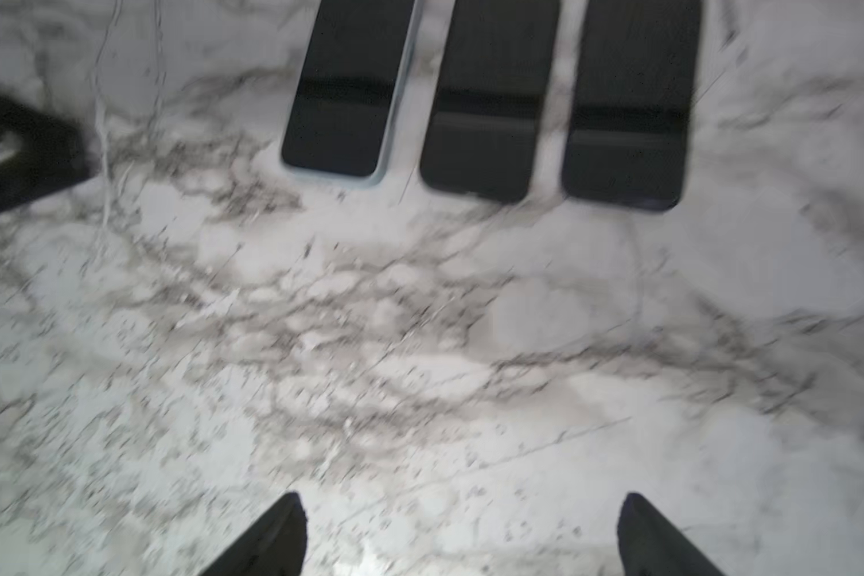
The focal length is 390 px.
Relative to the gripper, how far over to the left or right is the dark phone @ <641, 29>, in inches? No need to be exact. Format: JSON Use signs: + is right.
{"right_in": 5}

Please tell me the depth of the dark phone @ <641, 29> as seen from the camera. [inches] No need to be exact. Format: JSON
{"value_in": 10}

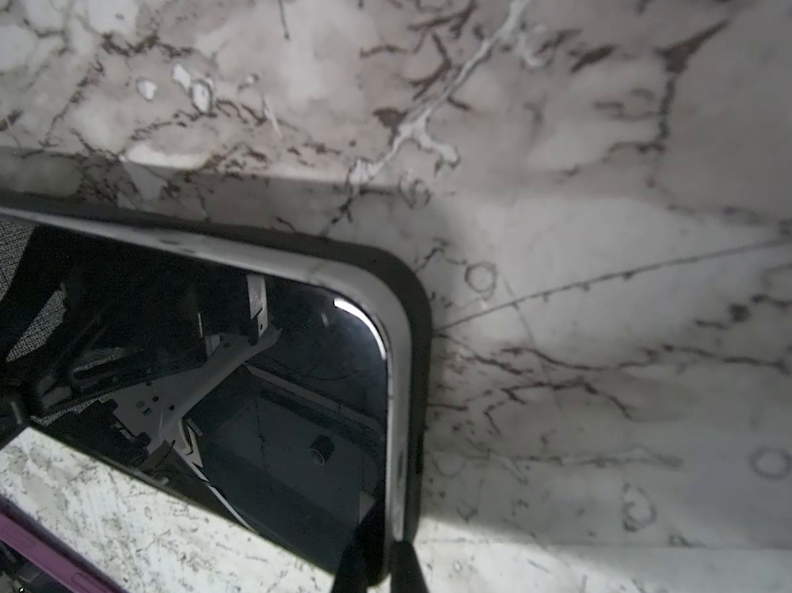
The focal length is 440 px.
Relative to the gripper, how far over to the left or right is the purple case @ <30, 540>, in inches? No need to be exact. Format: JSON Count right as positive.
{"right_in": -6}

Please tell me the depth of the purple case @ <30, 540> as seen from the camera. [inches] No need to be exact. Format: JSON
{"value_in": 8}

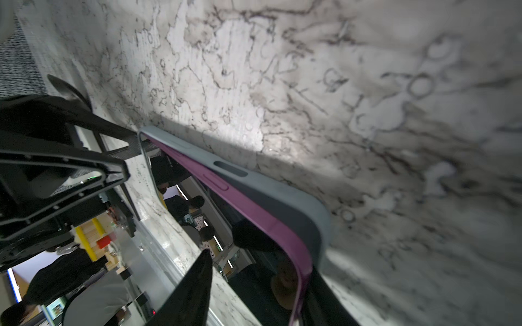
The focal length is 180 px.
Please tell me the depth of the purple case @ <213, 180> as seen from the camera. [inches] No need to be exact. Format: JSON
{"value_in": 3}

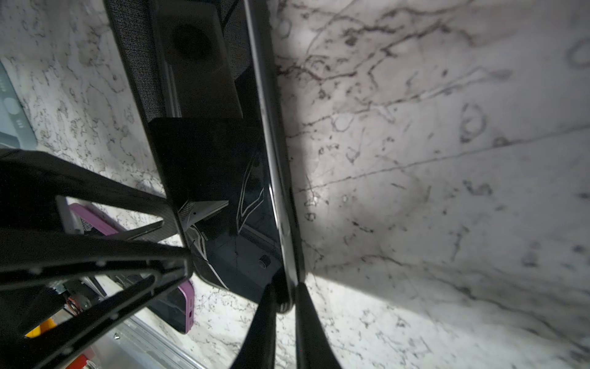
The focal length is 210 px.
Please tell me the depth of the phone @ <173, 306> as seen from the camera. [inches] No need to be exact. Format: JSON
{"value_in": 7}

